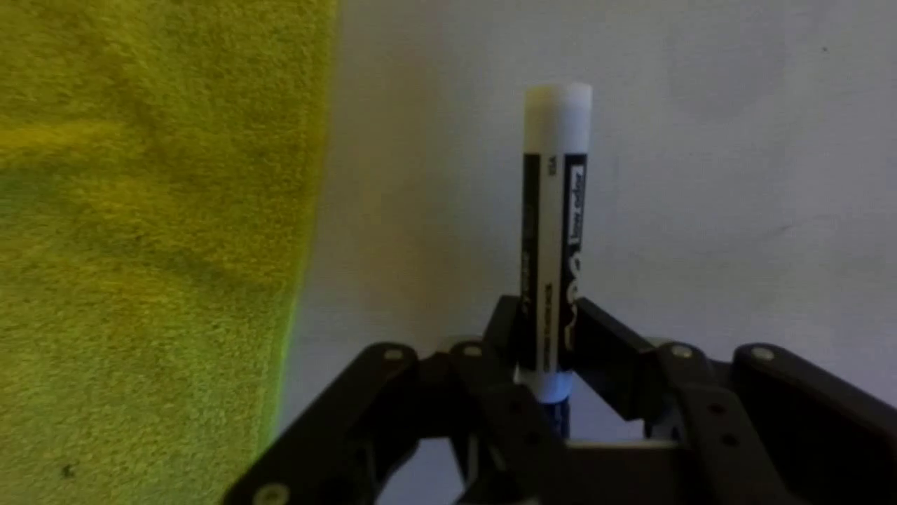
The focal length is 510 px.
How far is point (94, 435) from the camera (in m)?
0.209
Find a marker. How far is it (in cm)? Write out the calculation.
Location: (558, 104)
Edge pixels: (521, 258), (579, 260)
Size in the image = sqrt((579 - 521)**2 + (260 - 258)**2) = 58 px
Physical size ~ 1.6 cm
Distance = focal length * physical size / size in the image = 510 * 1.6 / 58 = 14.1 cm
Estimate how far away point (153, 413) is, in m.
0.205
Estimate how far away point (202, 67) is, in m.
0.178
